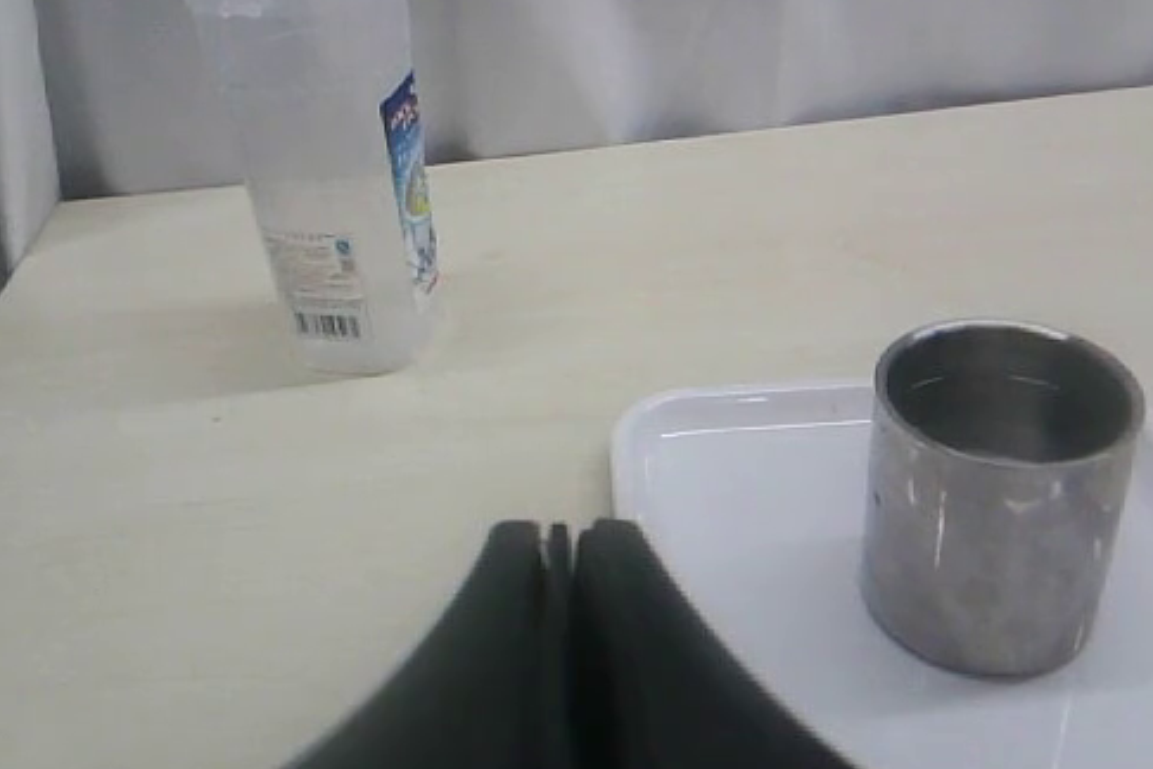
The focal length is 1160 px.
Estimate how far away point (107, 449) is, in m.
0.470
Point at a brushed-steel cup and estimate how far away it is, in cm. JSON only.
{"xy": [1004, 435], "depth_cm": 35.6}
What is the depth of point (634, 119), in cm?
68.3
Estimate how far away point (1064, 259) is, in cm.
53.8
